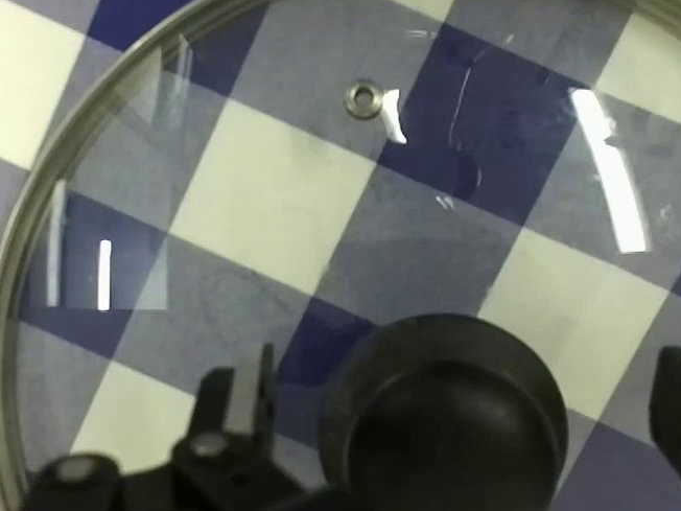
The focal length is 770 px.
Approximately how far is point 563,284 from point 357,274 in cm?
5.7

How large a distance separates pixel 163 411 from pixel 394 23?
0.416ft

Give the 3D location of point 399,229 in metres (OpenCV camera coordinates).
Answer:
(0.016, -0.007, 0.214)

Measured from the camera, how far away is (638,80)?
0.209 metres

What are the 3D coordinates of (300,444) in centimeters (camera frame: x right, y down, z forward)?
(-1.2, 5.5, 22.0)

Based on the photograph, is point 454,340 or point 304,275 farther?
point 304,275

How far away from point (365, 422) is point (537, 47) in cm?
11.2

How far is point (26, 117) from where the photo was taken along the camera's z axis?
0.216 m

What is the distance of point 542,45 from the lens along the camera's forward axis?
0.686 ft

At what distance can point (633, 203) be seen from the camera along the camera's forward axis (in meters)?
0.212

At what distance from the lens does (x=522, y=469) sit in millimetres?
165

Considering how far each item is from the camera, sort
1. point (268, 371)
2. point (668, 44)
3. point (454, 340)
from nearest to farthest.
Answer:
point (268, 371) < point (454, 340) < point (668, 44)

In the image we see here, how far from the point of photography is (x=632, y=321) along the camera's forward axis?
0.214 metres

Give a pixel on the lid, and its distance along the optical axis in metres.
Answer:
[319,217], 0.214 metres

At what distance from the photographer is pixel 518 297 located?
0.214 m

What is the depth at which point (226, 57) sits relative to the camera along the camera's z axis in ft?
0.696

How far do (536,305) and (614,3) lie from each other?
0.271ft

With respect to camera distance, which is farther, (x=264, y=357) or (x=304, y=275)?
(x=304, y=275)
